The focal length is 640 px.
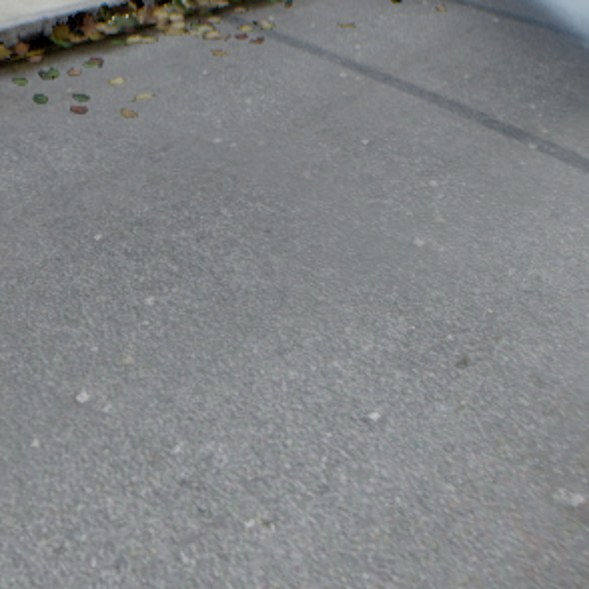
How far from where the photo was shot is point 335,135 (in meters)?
4.59

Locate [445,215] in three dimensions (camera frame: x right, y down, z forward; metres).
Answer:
(0.86, -0.42, 3.78)

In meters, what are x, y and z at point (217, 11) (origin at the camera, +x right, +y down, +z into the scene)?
(-0.75, -2.68, 6.73)

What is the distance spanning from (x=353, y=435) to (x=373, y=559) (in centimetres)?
54

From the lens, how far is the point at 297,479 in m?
2.31

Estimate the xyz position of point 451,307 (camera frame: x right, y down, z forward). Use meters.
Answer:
(0.76, 0.08, 3.12)

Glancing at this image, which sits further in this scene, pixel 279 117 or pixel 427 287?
pixel 279 117

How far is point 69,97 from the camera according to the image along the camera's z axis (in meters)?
5.11

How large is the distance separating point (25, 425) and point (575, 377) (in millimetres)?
2312

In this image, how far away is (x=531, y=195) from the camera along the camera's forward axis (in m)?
3.95

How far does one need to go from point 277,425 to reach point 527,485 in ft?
3.20

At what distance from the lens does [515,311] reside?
10.1 feet

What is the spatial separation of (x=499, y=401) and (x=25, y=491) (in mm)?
1899

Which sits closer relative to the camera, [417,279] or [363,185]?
[417,279]

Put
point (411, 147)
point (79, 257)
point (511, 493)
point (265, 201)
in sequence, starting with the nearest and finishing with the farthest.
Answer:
1. point (511, 493)
2. point (79, 257)
3. point (265, 201)
4. point (411, 147)

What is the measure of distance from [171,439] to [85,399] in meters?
0.45

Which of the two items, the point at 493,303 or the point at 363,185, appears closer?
the point at 493,303

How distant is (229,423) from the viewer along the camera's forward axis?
99.7 inches

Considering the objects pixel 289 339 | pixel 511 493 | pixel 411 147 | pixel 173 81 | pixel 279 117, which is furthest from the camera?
pixel 173 81

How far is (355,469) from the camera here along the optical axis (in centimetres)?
235

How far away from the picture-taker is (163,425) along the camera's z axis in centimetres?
252

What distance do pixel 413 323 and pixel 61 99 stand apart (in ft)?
11.4

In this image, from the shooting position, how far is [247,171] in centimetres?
419
